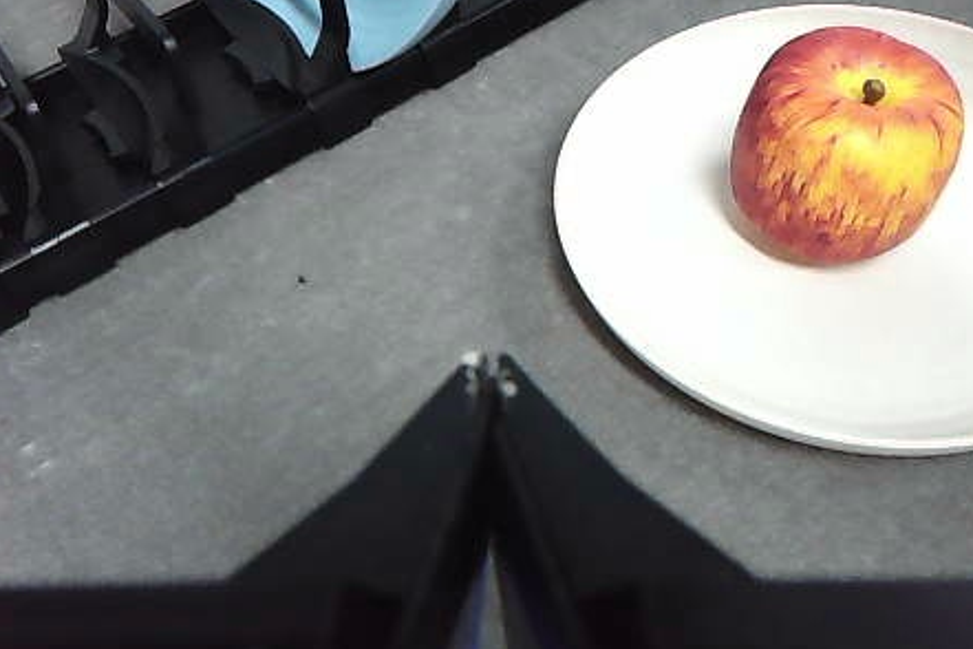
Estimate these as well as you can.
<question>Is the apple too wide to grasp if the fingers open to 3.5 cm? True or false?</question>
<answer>true</answer>
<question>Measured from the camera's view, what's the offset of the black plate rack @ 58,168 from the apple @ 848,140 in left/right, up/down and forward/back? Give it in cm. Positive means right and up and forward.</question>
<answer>-28.4, -0.7, 9.8</answer>
